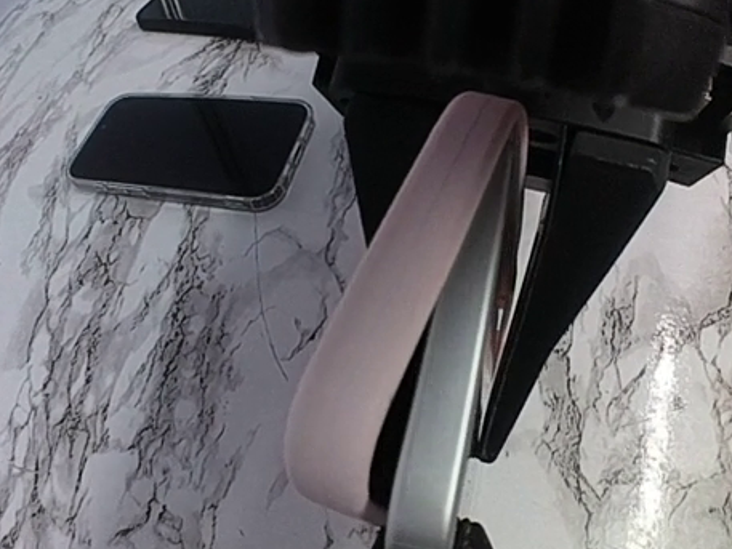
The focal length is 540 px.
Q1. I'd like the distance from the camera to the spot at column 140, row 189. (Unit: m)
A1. Roughly 0.287 m

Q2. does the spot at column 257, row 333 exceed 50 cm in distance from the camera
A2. No

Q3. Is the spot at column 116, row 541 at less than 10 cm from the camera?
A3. No

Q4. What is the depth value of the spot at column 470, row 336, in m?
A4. Roughly 0.069 m

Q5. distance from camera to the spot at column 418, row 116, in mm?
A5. Roughly 106 mm

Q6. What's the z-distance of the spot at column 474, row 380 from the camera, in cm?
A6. Roughly 6.8 cm

